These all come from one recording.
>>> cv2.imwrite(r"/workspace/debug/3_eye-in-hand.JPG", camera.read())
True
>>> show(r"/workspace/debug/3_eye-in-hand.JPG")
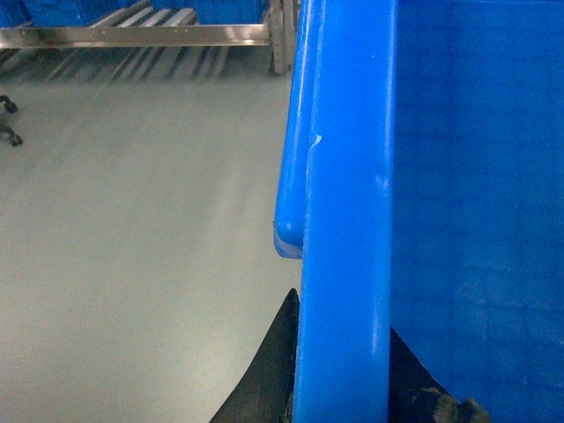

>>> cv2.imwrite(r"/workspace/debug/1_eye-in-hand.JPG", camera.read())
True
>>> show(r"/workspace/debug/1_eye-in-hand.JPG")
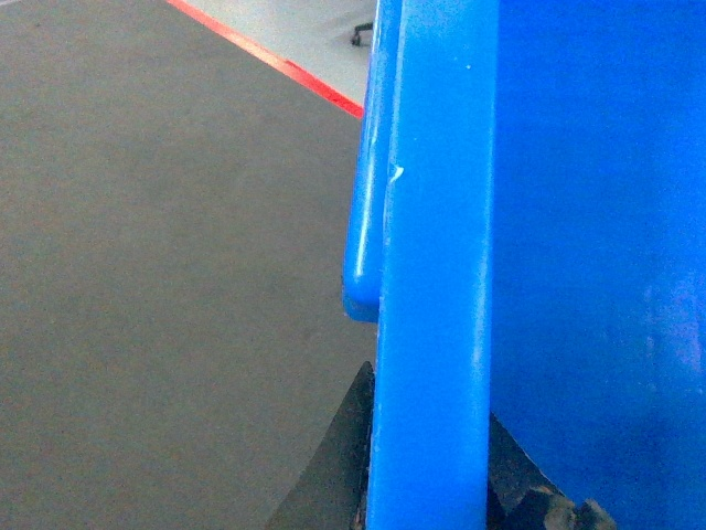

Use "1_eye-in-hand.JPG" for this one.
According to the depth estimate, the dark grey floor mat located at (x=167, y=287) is 43 centimeters from the camera.
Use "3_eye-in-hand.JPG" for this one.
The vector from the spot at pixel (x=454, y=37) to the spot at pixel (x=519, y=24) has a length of 4 centimeters.
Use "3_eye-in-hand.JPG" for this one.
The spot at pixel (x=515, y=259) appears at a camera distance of 21 centimeters.
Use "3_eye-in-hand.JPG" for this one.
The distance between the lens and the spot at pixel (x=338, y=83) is 7 centimeters.
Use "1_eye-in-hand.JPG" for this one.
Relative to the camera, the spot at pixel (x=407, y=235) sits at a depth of 7 centimeters.
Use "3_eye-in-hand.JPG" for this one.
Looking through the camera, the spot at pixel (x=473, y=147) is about 23 centimeters away.
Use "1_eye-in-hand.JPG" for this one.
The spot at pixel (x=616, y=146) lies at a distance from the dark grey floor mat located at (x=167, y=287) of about 39 centimeters.
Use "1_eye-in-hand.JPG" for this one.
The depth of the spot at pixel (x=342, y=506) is 7 centimeters.
